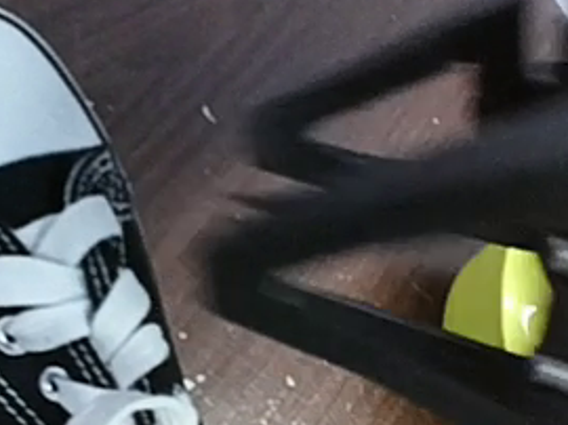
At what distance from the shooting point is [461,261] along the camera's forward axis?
0.340 meters

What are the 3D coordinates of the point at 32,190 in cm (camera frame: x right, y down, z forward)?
(-6.1, -0.6, 16.4)

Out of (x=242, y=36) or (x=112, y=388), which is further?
(x=242, y=36)

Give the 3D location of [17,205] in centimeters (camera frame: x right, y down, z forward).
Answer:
(-6.3, -0.2, 16.1)

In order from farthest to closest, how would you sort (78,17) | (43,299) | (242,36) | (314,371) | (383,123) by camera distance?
(383,123) > (242,36) > (314,371) > (78,17) > (43,299)

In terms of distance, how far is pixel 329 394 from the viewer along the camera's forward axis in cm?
26.2

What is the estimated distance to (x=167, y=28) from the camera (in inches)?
10.43

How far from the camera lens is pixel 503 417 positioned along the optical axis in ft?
0.366

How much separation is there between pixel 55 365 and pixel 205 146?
121 mm

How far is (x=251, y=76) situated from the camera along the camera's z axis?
28.5 cm

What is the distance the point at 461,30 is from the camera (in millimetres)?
162

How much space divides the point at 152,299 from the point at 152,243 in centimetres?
6.0

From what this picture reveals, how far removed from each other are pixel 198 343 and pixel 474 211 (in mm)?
151

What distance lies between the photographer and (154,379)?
6.31 inches

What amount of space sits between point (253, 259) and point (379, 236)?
22 mm

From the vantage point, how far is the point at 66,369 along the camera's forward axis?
15.7 centimetres

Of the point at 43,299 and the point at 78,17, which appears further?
the point at 78,17

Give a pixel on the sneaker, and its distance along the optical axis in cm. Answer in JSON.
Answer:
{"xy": [30, 379], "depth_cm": 15.7}
